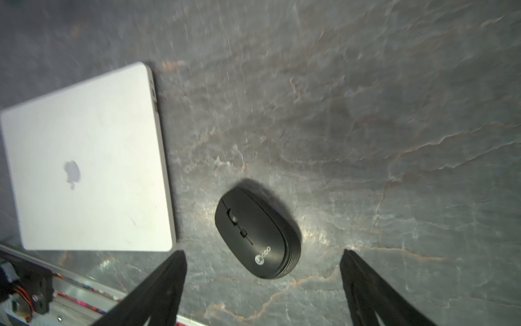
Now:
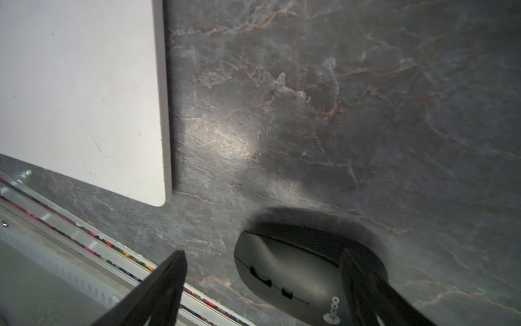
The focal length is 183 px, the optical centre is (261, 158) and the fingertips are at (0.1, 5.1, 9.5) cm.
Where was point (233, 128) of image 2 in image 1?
[202, 189]
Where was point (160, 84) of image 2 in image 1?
[164, 176]
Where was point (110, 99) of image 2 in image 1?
[140, 193]
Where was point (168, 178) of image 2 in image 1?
[172, 228]
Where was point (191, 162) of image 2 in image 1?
[185, 216]
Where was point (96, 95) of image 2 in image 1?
[133, 193]
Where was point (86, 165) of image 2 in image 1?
[126, 237]
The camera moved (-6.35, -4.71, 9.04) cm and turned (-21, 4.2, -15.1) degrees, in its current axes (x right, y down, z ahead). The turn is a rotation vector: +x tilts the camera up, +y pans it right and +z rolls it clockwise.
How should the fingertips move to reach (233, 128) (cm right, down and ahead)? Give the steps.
Same point in image 1: (202, 189)
Lens distortion: small
Without the rotation = (202, 189) rotated by (21, -4.2, 15.1) degrees = (188, 102)
Disparity in x = 188 − 233 = -45 px
Pixels from centre = 188 − 261 = -73 px
Depth = (focal length × move right − pixels from centre × move ahead) ÷ disparity = (183 × (-6.35) − (-73) × 9.04) ÷ (-45) = (-1162.05 − (-659.92)) ÷ (-45) = -502.13 ÷ (-45) = 11.2 cm
Right of the camera = (x − centre x) × depth ÷ focal length = (233 − 261) × 11.2 ÷ 183 = -1.7 cm
Down from the camera = (y − centre y) × depth ÷ focal length = (128 − 158) × 11.2 ÷ 183 = -1.8 cm
From the fingertips = (right, down, depth) − fingertips = (-1.7, -1.8, 11.2) − (0.1, 5.1, 9.5) = (-1.8, -6.9, 1.7) cm
Between the fingers? no
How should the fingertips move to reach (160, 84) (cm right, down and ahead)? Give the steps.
Same point in image 1: (164, 176)
Lens distortion: small
Without the rotation = (164, 176) rotated by (21, -4.2, 15.1) degrees = (147, 76)
Disparity in x = 147 − 160 = -13 px
Pixels from centre = 147 − 261 = -114 px
Depth = (focal length × move right − pixels from centre × move ahead) ÷ disparity = (183 × (-6.35) − (-114) × 9.04) ÷ (-13) = (-1162.05 − (-1030.56)) ÷ (-13) = -131.49 ÷ (-13) = 10.1 cm
Right of the camera ≈ -5.7 cm
Down from the camera ≈ -3.8 cm
From the fingertips = (right, down, depth) − fingertips = (-5.7, -3.8, 10.1) − (0.1, 5.1, 9.5) = (-5.8, -8.9, 0.6) cm
Between the fingers? no
